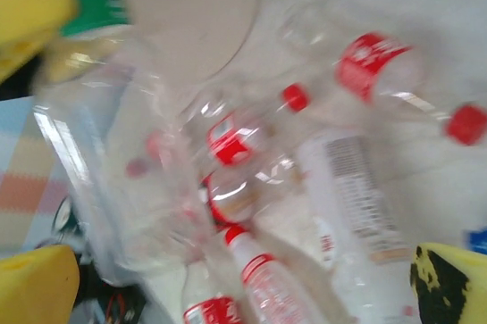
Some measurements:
[request] Before approaching the white-labelled bottle at (x=283, y=307), how far must I move horizontally and vertically to be lined up? [millimeters] Return JSON. Count right and up as positive.
[reply] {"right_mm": 40, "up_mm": -210}
[request] How far is it, along the gripper's heading, from the fingertips to the white-labelled bottle at (x=283, y=307)? [millimeters] Return JSON.
[reply] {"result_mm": 145}
